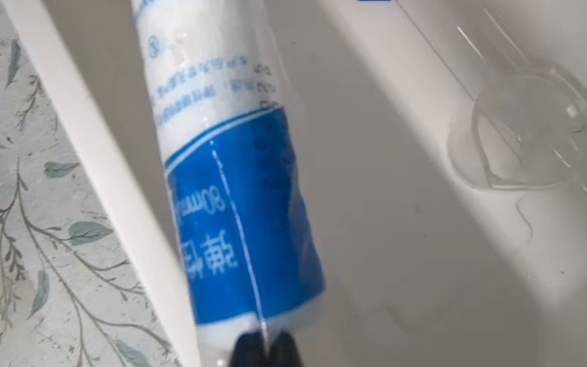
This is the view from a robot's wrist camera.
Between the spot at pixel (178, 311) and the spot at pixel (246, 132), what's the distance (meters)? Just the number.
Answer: 0.072
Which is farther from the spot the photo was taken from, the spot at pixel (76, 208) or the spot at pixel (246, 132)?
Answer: spot at pixel (76, 208)
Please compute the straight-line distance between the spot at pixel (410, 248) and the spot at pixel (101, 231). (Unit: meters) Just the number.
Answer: 0.196
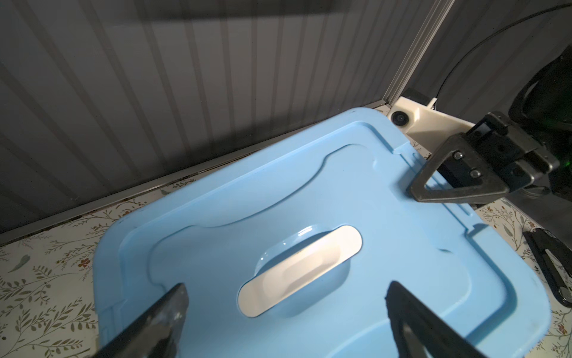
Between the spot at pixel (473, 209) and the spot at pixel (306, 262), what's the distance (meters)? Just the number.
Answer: 0.183
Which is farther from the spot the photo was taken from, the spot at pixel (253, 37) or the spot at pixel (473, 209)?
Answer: spot at pixel (253, 37)
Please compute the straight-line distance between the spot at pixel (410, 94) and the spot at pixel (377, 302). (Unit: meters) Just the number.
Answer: 0.223
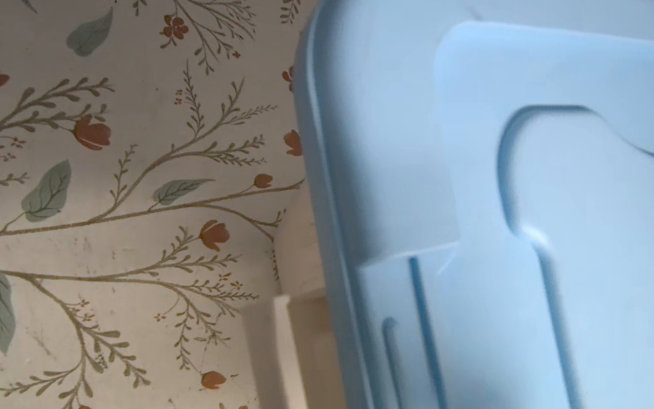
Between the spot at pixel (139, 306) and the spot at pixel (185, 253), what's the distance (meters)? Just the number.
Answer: 0.033
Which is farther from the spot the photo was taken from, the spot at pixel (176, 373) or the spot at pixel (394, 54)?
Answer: spot at pixel (176, 373)
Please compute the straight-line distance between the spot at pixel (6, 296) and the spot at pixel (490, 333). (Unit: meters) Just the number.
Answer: 0.223
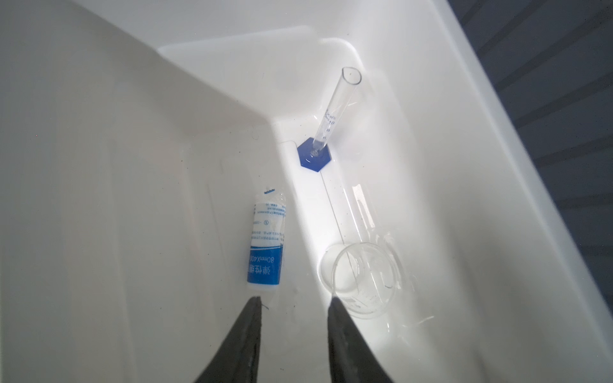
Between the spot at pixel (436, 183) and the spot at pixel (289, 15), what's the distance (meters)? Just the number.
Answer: 0.161
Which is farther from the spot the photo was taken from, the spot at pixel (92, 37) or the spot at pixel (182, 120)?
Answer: spot at pixel (182, 120)
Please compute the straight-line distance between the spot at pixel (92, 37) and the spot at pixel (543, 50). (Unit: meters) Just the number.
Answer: 0.454
